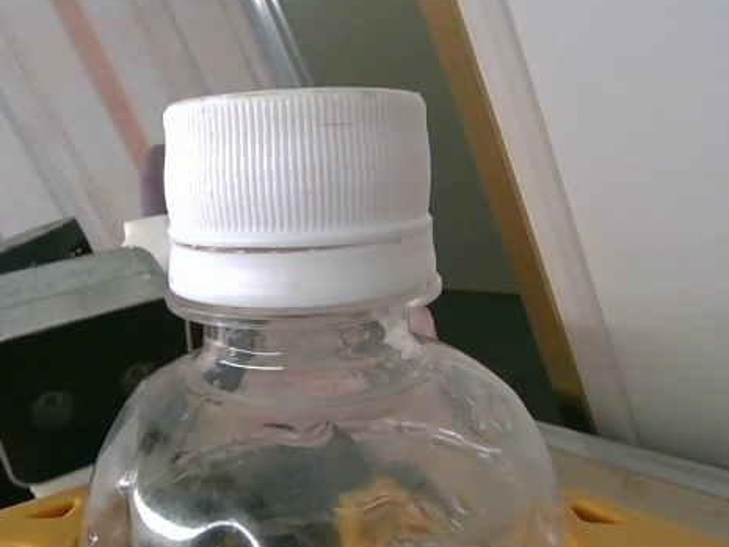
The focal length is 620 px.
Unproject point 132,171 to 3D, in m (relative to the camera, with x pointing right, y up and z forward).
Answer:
(-0.289, 0.127, 0.754)

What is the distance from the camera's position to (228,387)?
0.07 meters

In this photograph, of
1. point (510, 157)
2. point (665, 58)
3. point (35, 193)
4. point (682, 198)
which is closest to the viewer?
point (665, 58)

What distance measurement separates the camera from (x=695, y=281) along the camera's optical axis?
675mm

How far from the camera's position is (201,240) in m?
0.07

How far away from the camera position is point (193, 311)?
71 mm

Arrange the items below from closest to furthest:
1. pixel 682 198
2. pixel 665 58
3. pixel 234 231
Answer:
pixel 234 231 → pixel 665 58 → pixel 682 198

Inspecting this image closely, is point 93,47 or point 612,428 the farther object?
point 612,428

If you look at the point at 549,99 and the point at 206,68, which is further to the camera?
the point at 206,68

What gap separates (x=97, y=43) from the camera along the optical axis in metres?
0.73

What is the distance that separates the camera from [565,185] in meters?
0.74

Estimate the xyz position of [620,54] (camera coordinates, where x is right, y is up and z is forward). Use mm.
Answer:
(246, 212, 617)

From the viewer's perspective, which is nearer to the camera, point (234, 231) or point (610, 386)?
point (234, 231)

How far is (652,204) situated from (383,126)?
0.68 metres

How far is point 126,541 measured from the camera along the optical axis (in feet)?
0.21

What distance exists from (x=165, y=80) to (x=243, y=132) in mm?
789

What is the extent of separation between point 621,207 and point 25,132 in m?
0.67

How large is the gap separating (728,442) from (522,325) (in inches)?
84.25

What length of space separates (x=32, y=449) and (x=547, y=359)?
852mm

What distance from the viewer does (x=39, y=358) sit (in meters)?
0.12

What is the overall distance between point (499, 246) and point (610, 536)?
2.88 meters

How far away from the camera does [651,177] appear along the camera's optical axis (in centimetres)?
65.5

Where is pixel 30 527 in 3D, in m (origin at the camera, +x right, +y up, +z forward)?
(-0.041, -0.031, 0.072)
